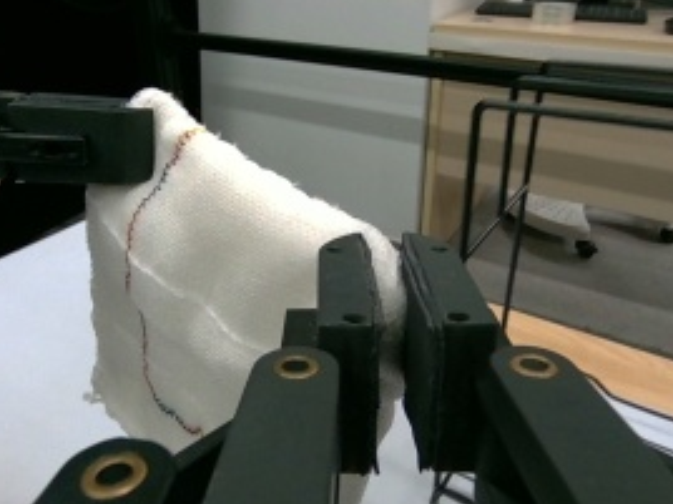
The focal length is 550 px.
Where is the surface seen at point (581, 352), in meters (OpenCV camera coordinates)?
(0.227, 0.093, 0.507)

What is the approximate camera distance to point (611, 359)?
0.498m

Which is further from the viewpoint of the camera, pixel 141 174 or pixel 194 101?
pixel 194 101

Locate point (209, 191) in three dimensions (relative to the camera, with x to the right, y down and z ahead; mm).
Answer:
(-36, -17, 155)

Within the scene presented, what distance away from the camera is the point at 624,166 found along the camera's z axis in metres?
1.339

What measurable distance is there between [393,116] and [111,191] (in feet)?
4.851

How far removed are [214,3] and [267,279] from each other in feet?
5.910

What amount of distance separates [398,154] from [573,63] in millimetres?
548

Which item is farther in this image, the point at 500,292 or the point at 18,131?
the point at 500,292

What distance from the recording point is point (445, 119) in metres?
1.526

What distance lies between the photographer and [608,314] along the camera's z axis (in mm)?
1544

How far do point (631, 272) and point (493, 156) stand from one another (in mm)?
645

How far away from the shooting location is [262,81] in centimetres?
178.1

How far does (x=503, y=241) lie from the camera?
1.915 meters

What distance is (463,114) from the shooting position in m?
1.494

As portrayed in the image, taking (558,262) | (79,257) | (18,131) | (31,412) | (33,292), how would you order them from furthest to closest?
(558,262), (79,257), (33,292), (31,412), (18,131)

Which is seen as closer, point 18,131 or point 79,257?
point 18,131

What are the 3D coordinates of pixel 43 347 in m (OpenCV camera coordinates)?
(-0.263, 0.086, 0.489)

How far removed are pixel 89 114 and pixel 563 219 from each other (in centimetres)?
186.6

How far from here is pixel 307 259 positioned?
0.124m

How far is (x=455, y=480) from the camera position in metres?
0.369

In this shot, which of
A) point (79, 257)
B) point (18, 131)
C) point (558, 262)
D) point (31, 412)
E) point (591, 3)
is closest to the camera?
point (18, 131)

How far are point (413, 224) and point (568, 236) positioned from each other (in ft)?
1.803
